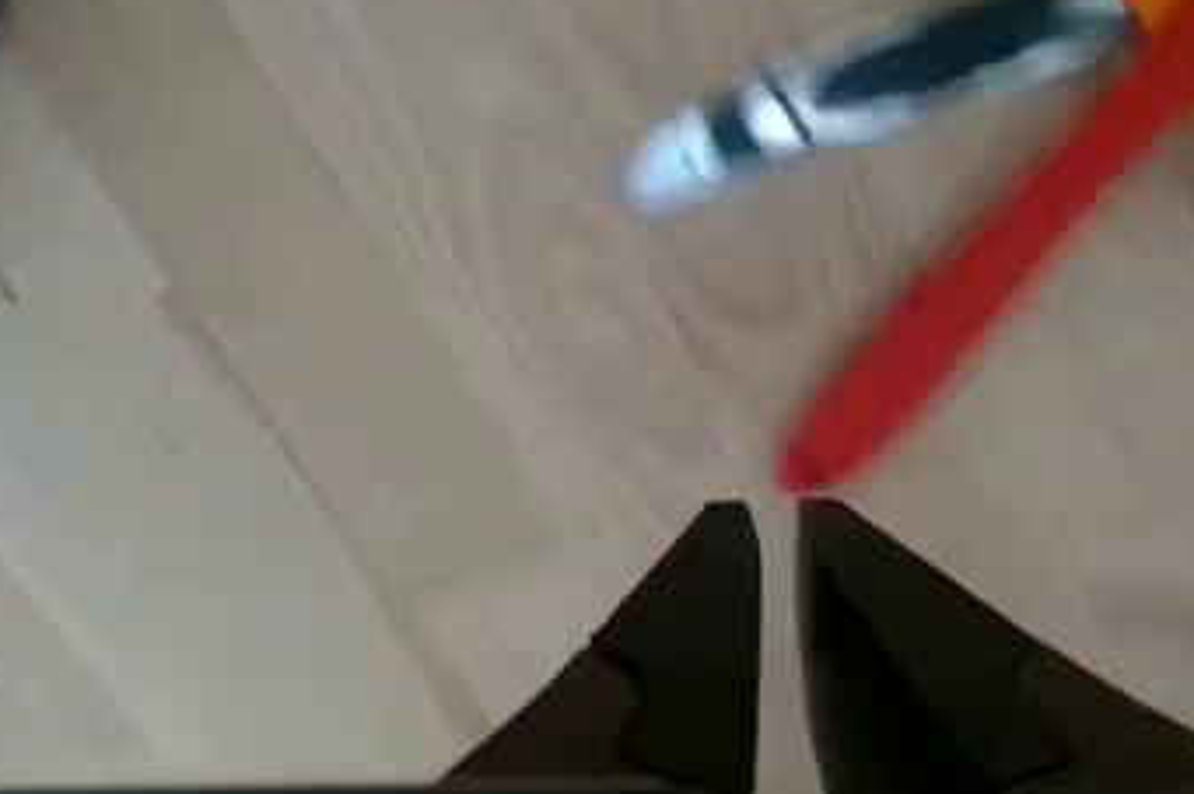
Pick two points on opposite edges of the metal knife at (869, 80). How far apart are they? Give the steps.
Physical size ≈ 1.9 cm
Endpoints: (854, 37), (888, 136)
Apparent size = √((888 − 854)² + (136 − 37)²) = 105 px
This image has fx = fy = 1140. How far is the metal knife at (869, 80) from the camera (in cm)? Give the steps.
Distance = focal length × physical size / apparent size = 1140 × 1.9 / 105 = 20.6 cm
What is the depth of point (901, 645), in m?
0.074
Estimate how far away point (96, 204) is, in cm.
23.4
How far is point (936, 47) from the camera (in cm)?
19.4
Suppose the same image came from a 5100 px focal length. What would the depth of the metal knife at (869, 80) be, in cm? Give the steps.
Distance = focal length × physical size / apparent size = 5100 × 1.9 / 105 = 92.3 cm
